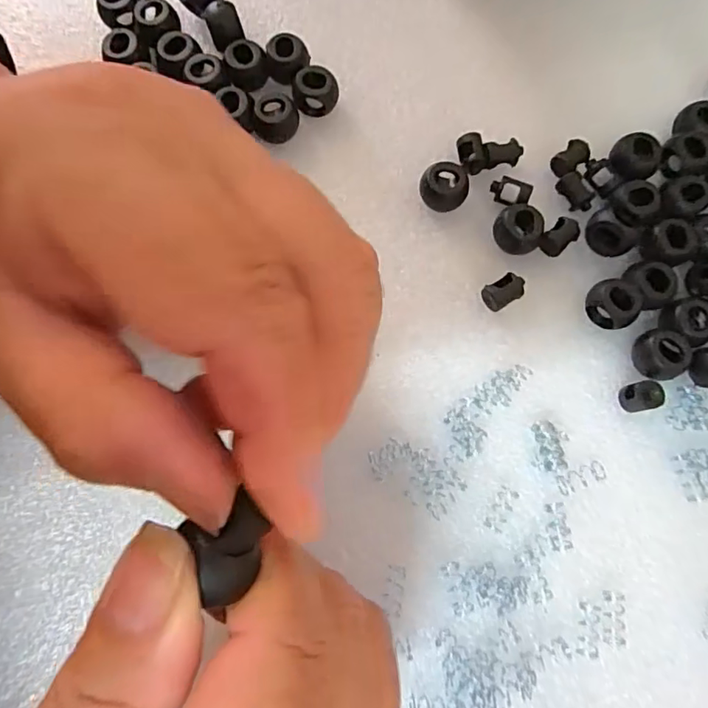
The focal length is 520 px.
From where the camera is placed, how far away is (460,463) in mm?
178

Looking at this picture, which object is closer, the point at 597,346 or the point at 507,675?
the point at 507,675

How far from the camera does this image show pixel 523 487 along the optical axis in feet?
0.578

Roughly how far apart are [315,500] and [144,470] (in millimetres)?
29

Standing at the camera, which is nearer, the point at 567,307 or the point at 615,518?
the point at 615,518

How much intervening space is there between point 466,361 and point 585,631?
95 mm

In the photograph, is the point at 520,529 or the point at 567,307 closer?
the point at 520,529

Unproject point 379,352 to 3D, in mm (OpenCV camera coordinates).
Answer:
(9, 0, 190)

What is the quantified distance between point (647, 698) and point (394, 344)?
139 mm

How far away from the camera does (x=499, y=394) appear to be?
0.184 meters

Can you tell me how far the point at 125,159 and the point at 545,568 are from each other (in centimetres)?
16.7

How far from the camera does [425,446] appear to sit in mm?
179

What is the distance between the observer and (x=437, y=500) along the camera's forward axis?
175 mm

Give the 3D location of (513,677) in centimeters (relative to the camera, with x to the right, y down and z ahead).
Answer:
(5.0, 10.1, 16.4)

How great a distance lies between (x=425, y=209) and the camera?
0.664 ft

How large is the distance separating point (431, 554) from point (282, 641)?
3.62 inches

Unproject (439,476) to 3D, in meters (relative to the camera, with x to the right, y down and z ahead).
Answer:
(0.029, 0.041, 0.177)

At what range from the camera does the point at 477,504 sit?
176 millimetres

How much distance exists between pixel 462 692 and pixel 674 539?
86mm

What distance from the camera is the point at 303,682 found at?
0.289ft

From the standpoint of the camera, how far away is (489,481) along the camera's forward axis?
17.7cm
